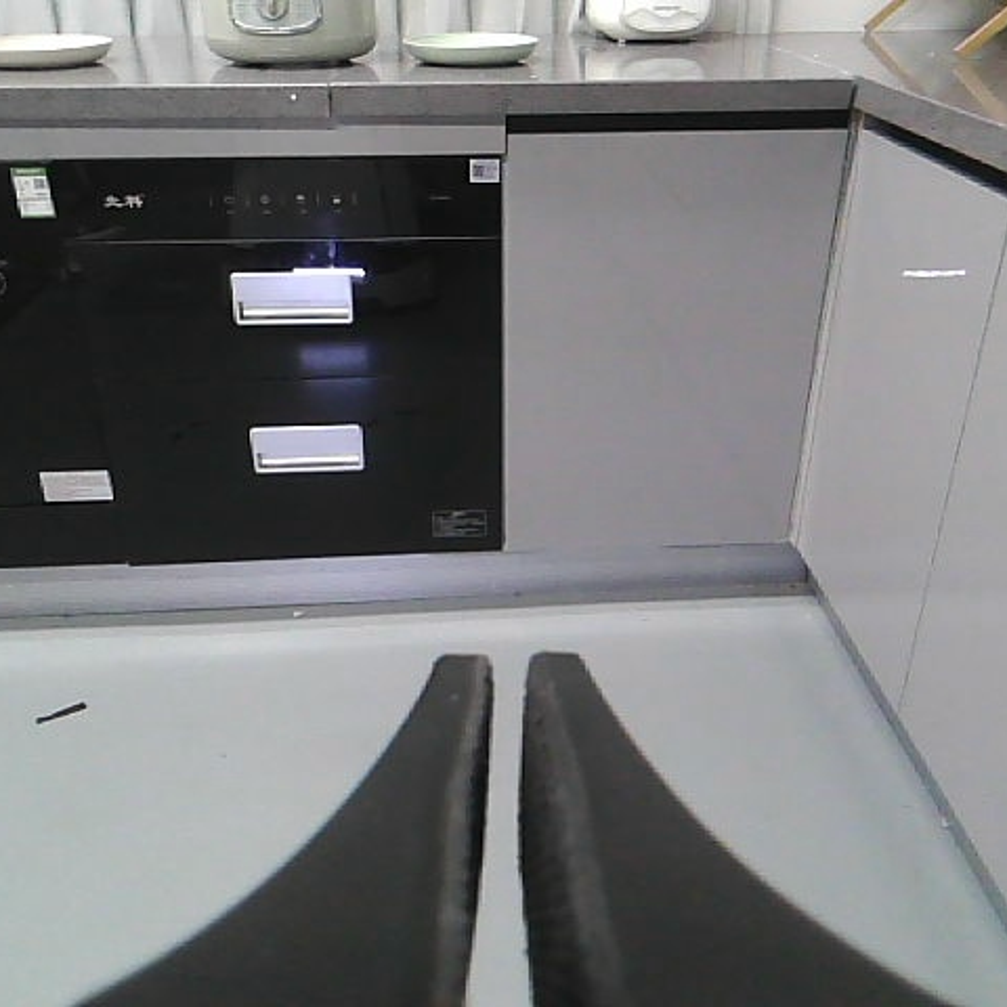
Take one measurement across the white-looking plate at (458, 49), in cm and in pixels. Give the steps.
Real span ≈ 17.4 cm
Opposite edges: (408, 49), (531, 49)
Span in the image = 531 - 408 = 123 px
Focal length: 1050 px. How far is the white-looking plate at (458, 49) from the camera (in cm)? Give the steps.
Distance = focal length × real span / span in the image = 1050 × 17.4 / 123 = 148.5 cm
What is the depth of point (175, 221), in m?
1.397
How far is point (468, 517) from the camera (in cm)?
165.5
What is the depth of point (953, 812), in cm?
117.1
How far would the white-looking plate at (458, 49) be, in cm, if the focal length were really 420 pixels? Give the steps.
Distance = focal length × real span / span in the image = 420 × 17.4 / 123 = 59.4 cm
